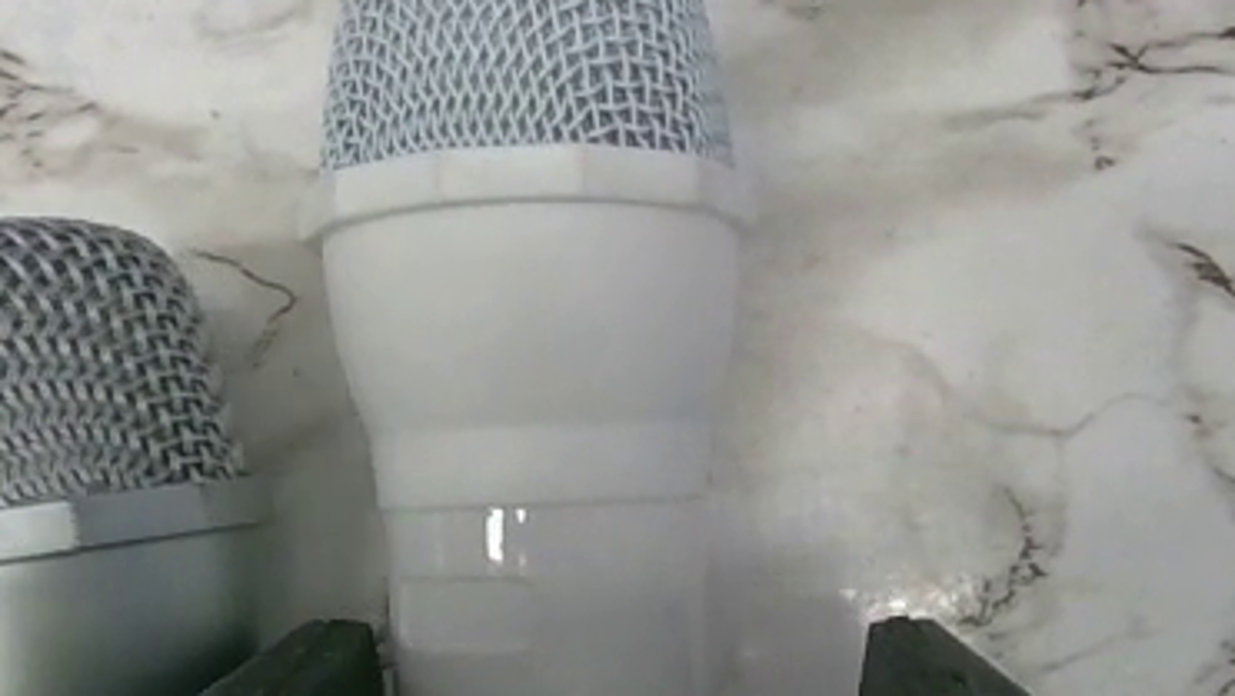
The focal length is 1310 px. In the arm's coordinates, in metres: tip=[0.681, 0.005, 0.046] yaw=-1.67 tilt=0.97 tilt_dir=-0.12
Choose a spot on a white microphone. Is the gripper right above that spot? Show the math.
White microphone: at (527, 211)
Going straight down, the gripper lands at: (621, 649)
Offset right in the image ≈ -0.009 m
Offset up in the image ≈ 0.042 m
Image right, in the arm's axes = (cos(yaw), sin(yaw)) = (cos(-1.67), sin(-1.67)) = (-0.099, -0.995)
Image up, in the arm's axes = (-sin(yaw), cos(yaw)) = (0.995, -0.099)
Move = offset right × image right + offset up × image up = -0.009 × (-0.099, -0.995) + 0.042 × (0.995, -0.099) = (0.043, 0.005) m
Goal = tip + move = (0.681, 0.005) + (0.043, 0.005) = (0.724, 0.010) m
Distance to move = √(0.043² + 0.005²) = 0.043 m
Lined up (within 0.02 m)? 0.043 ≥ 0.02, so no
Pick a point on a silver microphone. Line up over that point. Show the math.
Silver microphone: at (18, 504)
Going straight down, the gripper lands at: (621, 649)
Offset right in the image ≈ -0.056 m
Offset up in the image ≈ 0.015 m
Image right, in the arm's axes = (cos(yaw), sin(yaw)) = (cos(-1.67), sin(-1.67)) = (-0.099, -0.995)
Image up, in the arm's axes = (-sin(yaw), cos(yaw)) = (0.995, -0.099)
Move = offset right × image right + offset up × image up = -0.056 × (-0.099, -0.995) + 0.015 × (0.995, -0.099) = (0.020, 0.054) m
Goal = tip + move = (0.681, 0.005) + (0.020, 0.054) = (0.701, 0.059) m
Distance to move = √(0.020² + 0.054²) = 0.058 m
Lined up already (within 0.02 m)? 0.058 ≥ 0.02, so no
